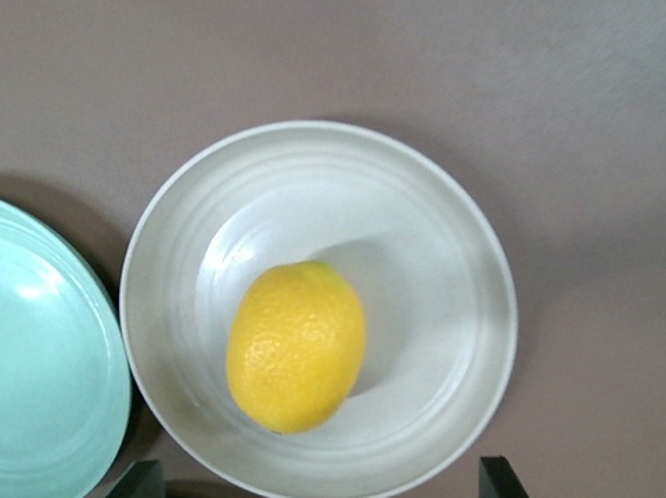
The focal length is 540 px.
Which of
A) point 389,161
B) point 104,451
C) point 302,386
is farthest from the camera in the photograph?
point 104,451

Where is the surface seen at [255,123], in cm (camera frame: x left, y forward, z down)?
(3.9, 27.9, -6.4)

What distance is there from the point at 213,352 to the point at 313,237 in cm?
8.5

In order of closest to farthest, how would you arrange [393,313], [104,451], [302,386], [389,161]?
[302,386]
[389,161]
[393,313]
[104,451]

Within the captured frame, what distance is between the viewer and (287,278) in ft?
0.779

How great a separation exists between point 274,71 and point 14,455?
277 millimetres

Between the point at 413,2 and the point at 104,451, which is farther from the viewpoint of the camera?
the point at 104,451

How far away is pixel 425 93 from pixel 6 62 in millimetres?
223

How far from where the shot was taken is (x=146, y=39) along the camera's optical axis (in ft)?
0.922

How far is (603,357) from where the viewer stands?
10.51 inches

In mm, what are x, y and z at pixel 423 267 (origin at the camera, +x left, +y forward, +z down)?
(-45, 268, 10)

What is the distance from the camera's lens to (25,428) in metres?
0.326

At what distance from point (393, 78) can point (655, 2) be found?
0.122 m

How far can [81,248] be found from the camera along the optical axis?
30.6 centimetres

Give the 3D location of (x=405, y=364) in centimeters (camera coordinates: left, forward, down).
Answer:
(-3.8, 27.7, 6.1)

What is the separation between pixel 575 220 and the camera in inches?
10.20

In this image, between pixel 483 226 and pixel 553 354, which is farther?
pixel 553 354

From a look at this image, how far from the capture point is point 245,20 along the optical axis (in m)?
0.271

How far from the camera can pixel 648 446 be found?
0.885 ft

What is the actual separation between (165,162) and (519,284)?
0.196m

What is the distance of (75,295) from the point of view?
0.982 ft

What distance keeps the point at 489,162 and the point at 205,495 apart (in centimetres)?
25.3
